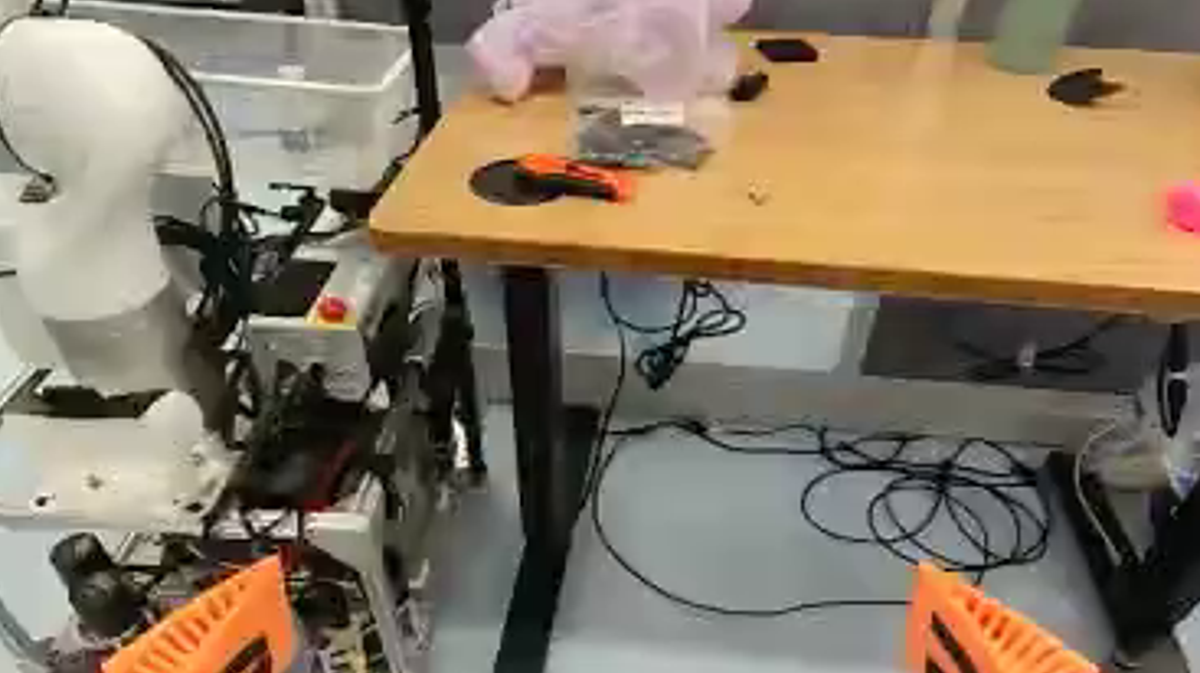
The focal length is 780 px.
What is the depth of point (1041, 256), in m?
0.602
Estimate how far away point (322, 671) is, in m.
0.997
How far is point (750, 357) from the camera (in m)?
1.458
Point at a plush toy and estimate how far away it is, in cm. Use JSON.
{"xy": [635, 14], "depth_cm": 77.6}
